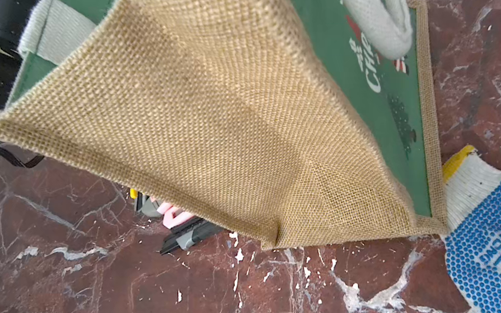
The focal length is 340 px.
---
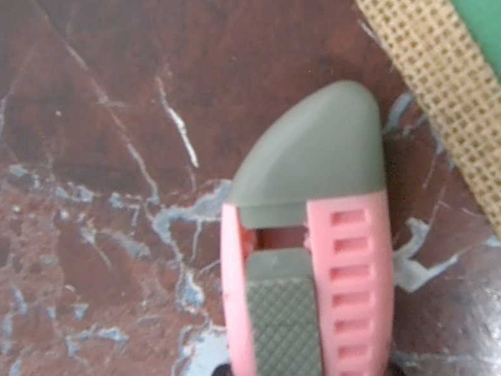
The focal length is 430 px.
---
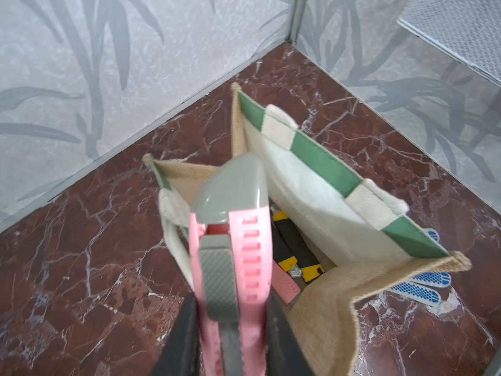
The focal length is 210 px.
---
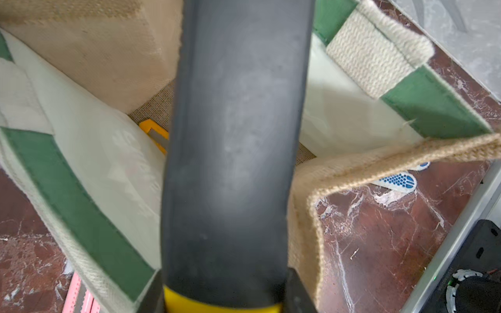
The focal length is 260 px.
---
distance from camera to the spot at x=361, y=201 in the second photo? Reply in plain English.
Judging by eye, the spot at x=361, y=201 in the second photo is 75 mm from the camera.
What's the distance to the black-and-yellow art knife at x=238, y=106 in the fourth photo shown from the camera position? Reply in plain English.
Looking through the camera, the black-and-yellow art knife at x=238, y=106 in the fourth photo shown is about 58 mm away.
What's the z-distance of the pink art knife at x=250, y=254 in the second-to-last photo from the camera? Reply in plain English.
The pink art knife at x=250, y=254 in the second-to-last photo lies at roughly 77 mm from the camera.
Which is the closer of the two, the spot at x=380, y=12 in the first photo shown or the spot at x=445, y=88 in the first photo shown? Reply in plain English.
Comparing the spot at x=380, y=12 in the first photo shown with the spot at x=445, y=88 in the first photo shown, the nearer to the camera is the spot at x=380, y=12 in the first photo shown.
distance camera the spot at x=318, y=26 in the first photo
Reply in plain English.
The camera sees the spot at x=318, y=26 in the first photo at a depth of 146 mm.
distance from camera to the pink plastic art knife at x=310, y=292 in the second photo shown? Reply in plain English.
The pink plastic art knife at x=310, y=292 in the second photo shown lies at roughly 78 mm from the camera.
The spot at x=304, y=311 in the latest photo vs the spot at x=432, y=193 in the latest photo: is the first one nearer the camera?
Yep
